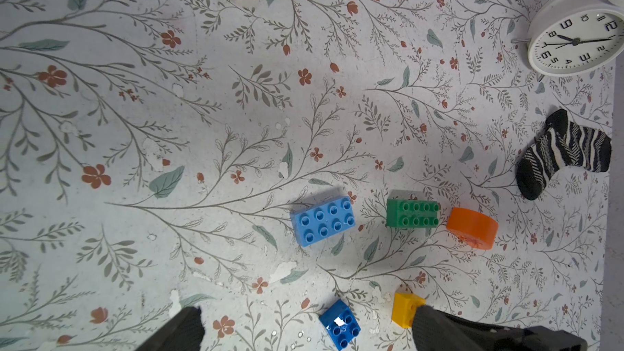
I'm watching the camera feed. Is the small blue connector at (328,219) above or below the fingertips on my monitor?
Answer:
above
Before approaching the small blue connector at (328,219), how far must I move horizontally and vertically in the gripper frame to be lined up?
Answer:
right by 0.6 in, down by 1.8 in
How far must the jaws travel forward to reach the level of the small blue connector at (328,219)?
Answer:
5.3 in
